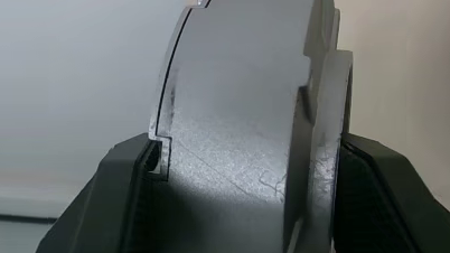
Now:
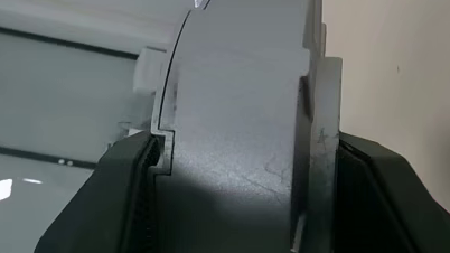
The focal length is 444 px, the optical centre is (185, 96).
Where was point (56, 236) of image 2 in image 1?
on the gripper
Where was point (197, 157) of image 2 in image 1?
moved
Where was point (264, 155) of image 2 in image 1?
moved
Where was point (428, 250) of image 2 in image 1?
on the gripper
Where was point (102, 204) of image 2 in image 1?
on the gripper
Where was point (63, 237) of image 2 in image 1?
on the gripper
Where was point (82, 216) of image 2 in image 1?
on the gripper
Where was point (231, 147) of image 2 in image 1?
moved
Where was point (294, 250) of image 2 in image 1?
on the gripper
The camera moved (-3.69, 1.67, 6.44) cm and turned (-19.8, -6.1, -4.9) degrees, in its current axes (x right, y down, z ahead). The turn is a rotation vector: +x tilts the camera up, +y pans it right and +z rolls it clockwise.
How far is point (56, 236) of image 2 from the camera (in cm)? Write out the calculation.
Match in image 1: it moves with the camera, so can't triangulate
Depth ≈ 6.4 cm
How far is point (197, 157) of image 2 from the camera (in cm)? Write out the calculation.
Match in image 1: it moved, so can't triangulate
Depth ≈ 7.7 cm
